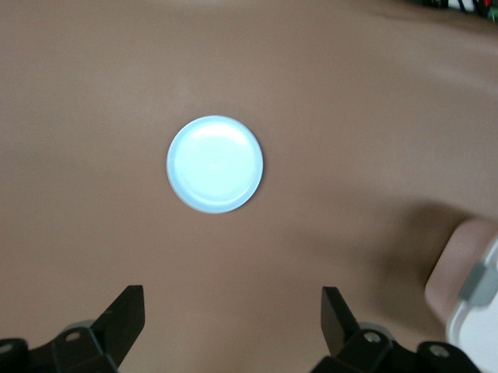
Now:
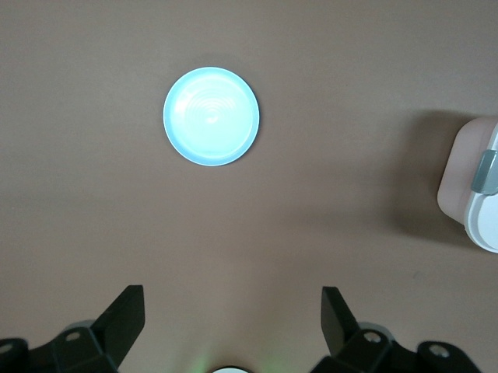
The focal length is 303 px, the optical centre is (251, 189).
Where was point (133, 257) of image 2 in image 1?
[108, 284]
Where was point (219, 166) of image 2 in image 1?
[212, 214]
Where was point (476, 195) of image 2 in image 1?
[463, 302]
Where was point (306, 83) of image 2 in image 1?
[315, 150]
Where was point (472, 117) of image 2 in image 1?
[473, 216]
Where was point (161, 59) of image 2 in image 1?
[178, 99]
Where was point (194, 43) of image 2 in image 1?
[214, 90]
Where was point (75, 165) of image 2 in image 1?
[72, 182]
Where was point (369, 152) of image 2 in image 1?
[365, 229]
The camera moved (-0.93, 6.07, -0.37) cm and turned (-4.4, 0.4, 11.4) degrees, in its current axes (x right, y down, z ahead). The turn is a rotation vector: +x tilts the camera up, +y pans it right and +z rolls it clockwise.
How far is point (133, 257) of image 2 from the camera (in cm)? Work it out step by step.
Same point in image 1: (108, 284)
Lens distortion: small
Corrected for the turn = (108, 284) rotated by (4.4, -0.4, -11.4) degrees = (128, 285)
Parallax in y = 285 - 257 = 28 px
Pixels from centre = 285 - 189 = 96 px
Depth = (focal length · move down - pixels from centre · move ahead) / parallax = (303 · 6.07 - 96 · (-0.37)) / 28 = (1839.21 - (-35.52)) / 28 = 1874.73 / 28 = 67.0 cm
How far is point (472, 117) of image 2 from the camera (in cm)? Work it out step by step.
Same point in image 1: (473, 216)
Lens distortion: small
Corrected for the turn = (473, 216) rotated by (4.4, -0.4, -11.4) degrees = (469, 149)
Parallax in y = 149 - 117 = 32 px
Pixels from centre = 149 - 189 = -40 px
Depth = (focal length · move down - pixels from centre · move ahead) / parallax = (303 · 6.07 - (-40) · (-0.37)) / 32 = (1839.21 - 14.8) / 32 = 1824.41 / 32 = 57.0 cm
